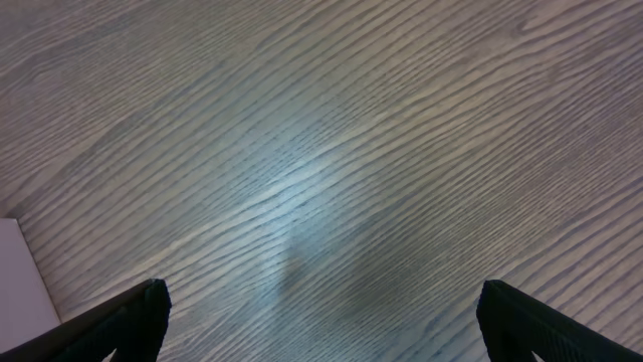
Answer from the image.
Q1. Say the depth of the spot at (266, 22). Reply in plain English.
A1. Estimated at 301 mm.

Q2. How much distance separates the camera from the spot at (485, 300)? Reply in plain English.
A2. Looks like 91 mm.

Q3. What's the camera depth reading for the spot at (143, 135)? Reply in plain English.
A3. The depth is 287 mm.

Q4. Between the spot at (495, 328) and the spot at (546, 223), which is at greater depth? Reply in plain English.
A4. The spot at (546, 223) is deeper.

